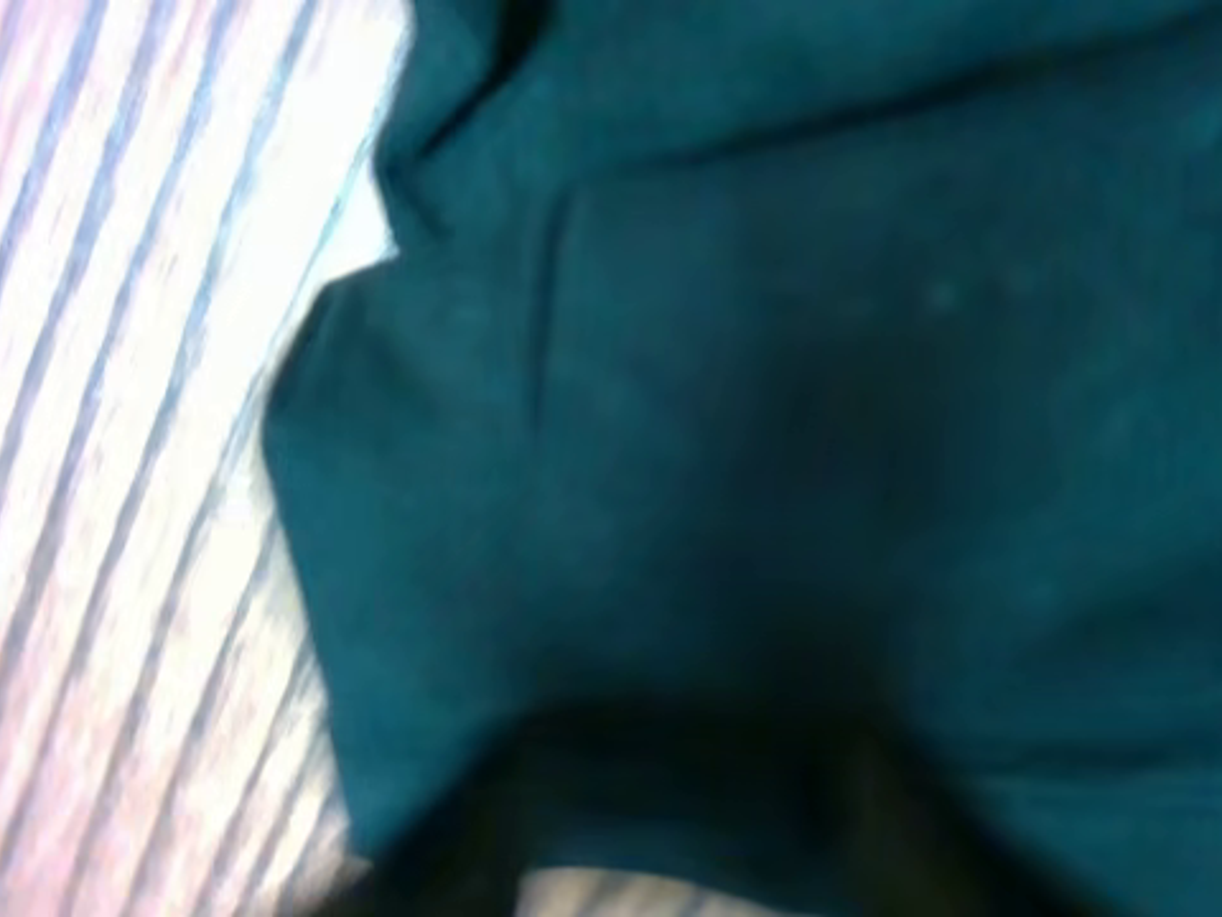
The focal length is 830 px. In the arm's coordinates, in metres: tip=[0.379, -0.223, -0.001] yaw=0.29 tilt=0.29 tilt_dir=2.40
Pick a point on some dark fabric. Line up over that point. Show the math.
Dark fabric: pixel (907, 383)
Where the gripper would land: (700, 726)
Offset right in the image ≈ 0.023 m
Offset up in the image ≈ 0.043 m
Image right, in the arm's axes = (cos(yaw), sin(yaw)) = (cos(0.29), sin(0.29)) = (0.958, 0.286)
Image up, in the arm's axes = (-sin(yaw), cos(yaw)) = (-0.286, 0.958)
Move = offset right · image right + offset up · image up = 0.023 · (0.958, 0.286) + 0.043 · (-0.286, 0.958) = (0.010, 0.048) m
New position = tip + move = (0.379, -0.223) + (0.010, 0.048) = (0.389, -0.175) m
Distance to move = √(0.010² + 0.048²) = 0.049 m
Lined up to begin with (within 0.02 m)? 0.049 ≥ 0.02, so no
